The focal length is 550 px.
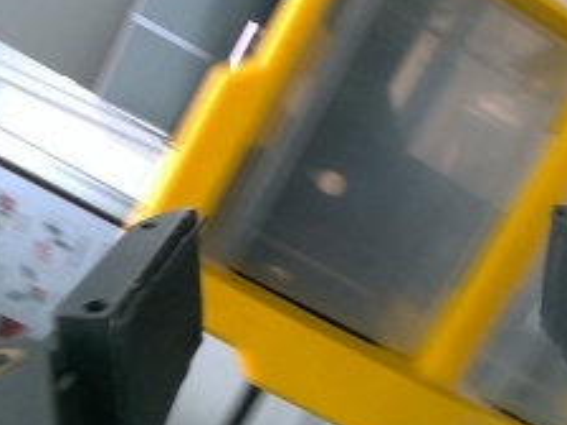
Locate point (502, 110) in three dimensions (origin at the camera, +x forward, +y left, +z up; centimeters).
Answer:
(17.0, -7.0, 3.3)

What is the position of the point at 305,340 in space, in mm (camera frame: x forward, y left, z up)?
(165, -7, -38)

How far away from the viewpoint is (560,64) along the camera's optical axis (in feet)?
0.551

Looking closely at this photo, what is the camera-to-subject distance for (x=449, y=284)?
0.178 meters

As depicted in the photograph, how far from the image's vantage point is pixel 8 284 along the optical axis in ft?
4.310

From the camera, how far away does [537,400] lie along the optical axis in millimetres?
180

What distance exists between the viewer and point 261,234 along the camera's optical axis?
0.577ft

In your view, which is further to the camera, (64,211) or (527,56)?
(64,211)

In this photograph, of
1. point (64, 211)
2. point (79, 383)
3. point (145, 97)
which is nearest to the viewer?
point (79, 383)

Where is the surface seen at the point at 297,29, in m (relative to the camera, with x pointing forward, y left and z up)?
(0.154, -0.004, 0.052)

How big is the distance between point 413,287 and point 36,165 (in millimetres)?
1291

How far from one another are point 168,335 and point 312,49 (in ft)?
0.336

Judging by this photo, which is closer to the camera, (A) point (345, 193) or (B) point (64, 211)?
(A) point (345, 193)

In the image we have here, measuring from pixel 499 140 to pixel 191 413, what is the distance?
148.2 centimetres

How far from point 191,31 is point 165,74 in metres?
0.166

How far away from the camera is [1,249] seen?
1.312 metres

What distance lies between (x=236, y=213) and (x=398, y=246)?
0.176 ft

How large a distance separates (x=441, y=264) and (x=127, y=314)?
13.0cm

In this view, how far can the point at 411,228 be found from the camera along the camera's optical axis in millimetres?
176

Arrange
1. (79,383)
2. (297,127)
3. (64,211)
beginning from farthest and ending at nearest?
1. (64,211)
2. (297,127)
3. (79,383)

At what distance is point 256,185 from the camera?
16.4cm

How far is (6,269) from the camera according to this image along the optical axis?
4.308 feet

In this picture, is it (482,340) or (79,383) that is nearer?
(79,383)
